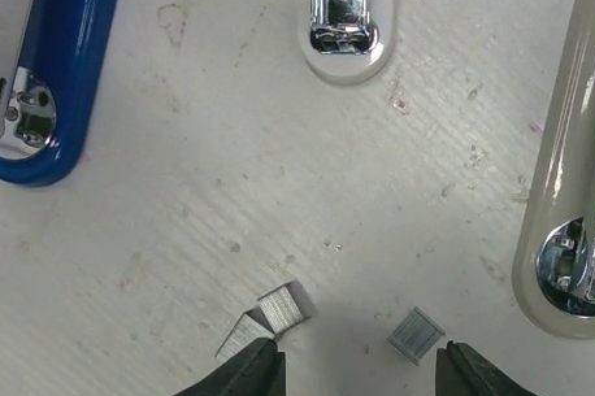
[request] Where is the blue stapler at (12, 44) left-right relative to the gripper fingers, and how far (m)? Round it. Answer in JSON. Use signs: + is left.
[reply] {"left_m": 0.09}
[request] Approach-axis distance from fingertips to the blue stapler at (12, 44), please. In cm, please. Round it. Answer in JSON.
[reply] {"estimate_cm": 7}
